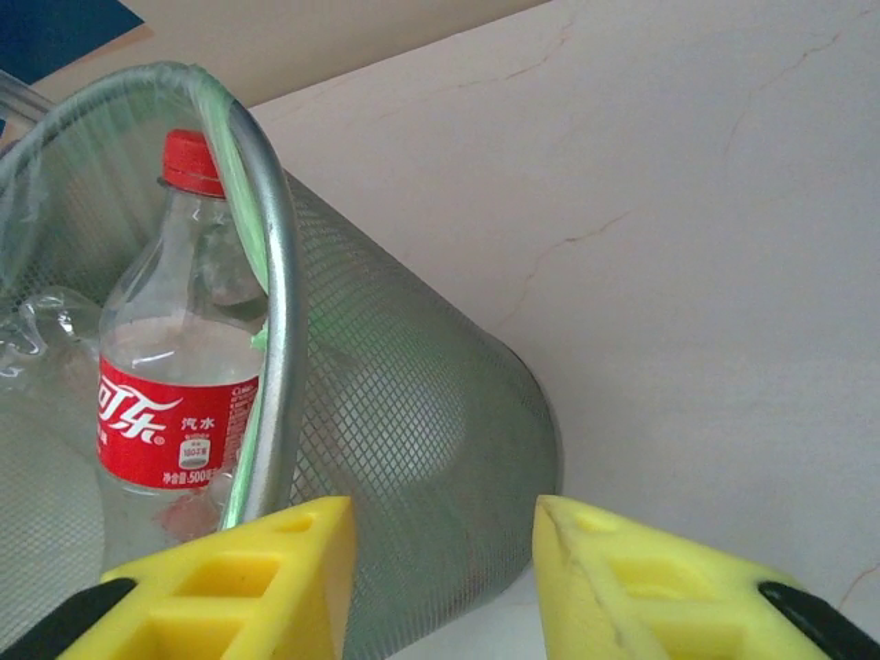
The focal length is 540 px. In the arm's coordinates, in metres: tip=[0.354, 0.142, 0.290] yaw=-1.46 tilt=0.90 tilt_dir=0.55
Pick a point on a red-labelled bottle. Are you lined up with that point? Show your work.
Red-labelled bottle: at (184, 312)
Where the gripper would land, going straight down: (661, 513)
Error right in the image ≈ -0.122 m
Error up in the image ≈ 0.069 m
Image right, in the arm's axes = (cos(yaw), sin(yaw)) = (cos(-1.46), sin(-1.46)) = (0.111, -0.994)
Image up, in the arm's axes = (-sin(yaw), cos(yaw)) = (0.994, 0.111)
Move = error right · image right + error up · image up = -0.122 · (0.111, -0.994) + 0.069 · (0.994, 0.111) = (0.055, 0.129) m
Goal = tip + move = (0.354, 0.142) + (0.055, 0.129) = (0.409, 0.271) m
Distance to move = √(0.055² + 0.129²) = 0.140 m
Lined up (within 0.02 m)? 0.140 ≥ 0.02, so no
